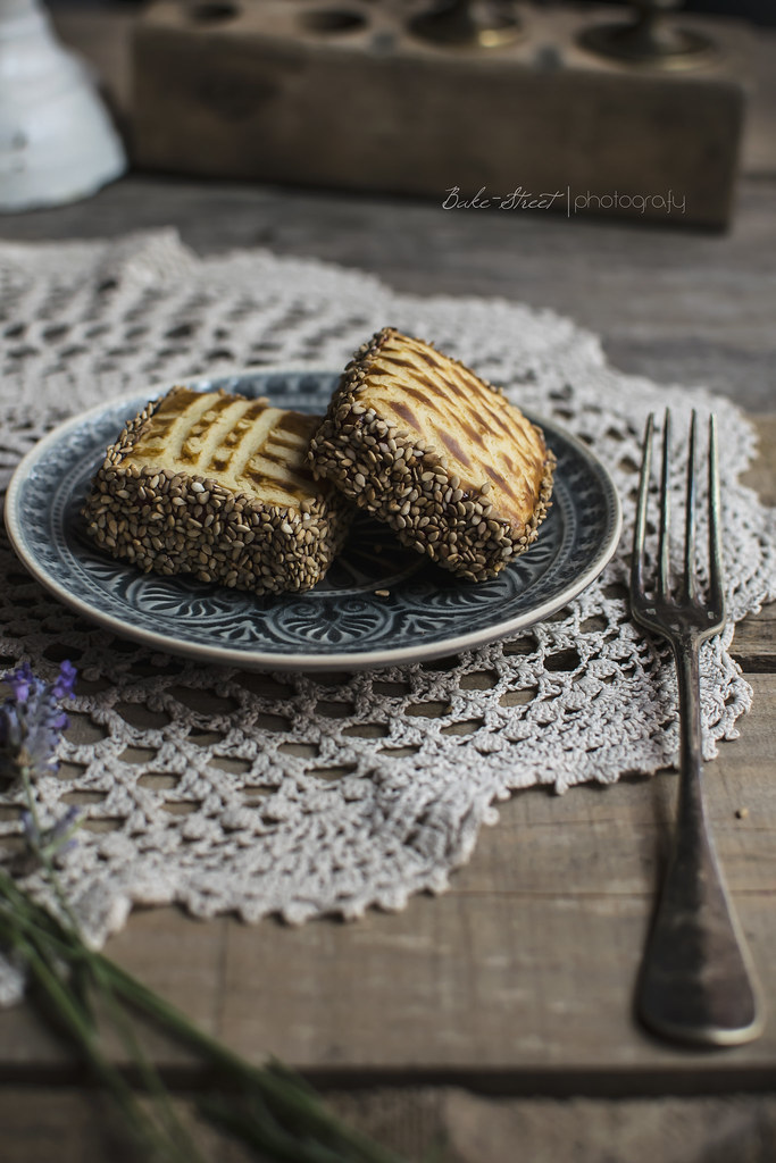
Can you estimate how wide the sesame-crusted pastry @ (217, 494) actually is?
about 59 mm
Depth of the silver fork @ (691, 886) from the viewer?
about 362 mm
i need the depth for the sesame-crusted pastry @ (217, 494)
about 418 mm
